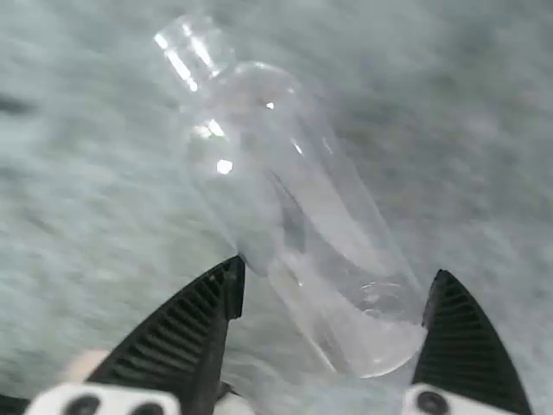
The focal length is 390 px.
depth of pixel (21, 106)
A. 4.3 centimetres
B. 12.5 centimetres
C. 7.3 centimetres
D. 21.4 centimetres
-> B.
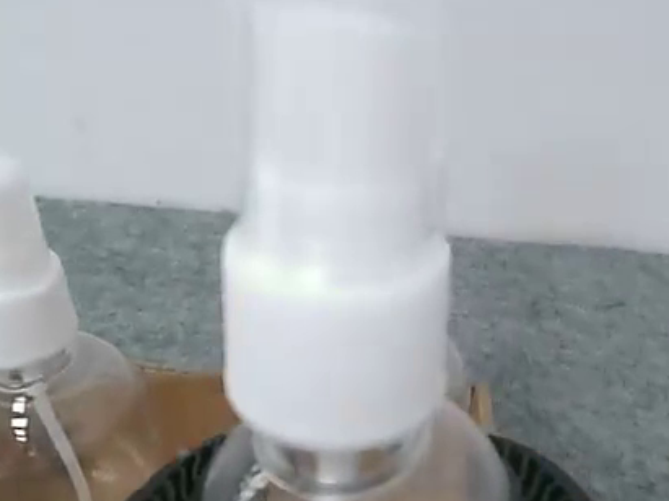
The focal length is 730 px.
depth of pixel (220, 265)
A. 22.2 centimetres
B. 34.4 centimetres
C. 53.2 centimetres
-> B.
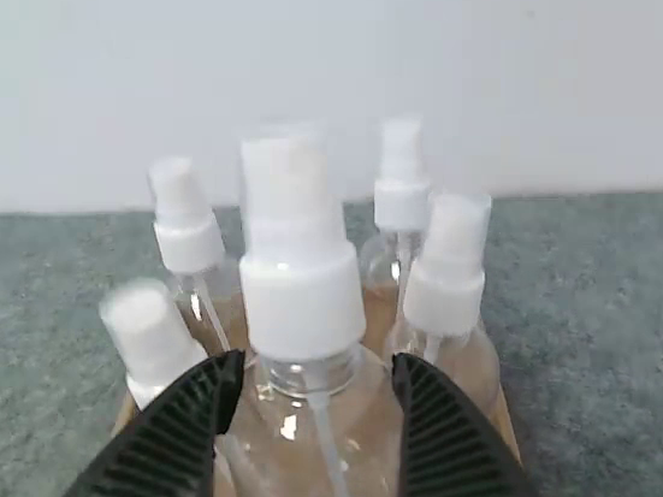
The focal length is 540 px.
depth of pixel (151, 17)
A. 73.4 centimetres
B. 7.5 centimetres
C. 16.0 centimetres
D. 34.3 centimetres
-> D.
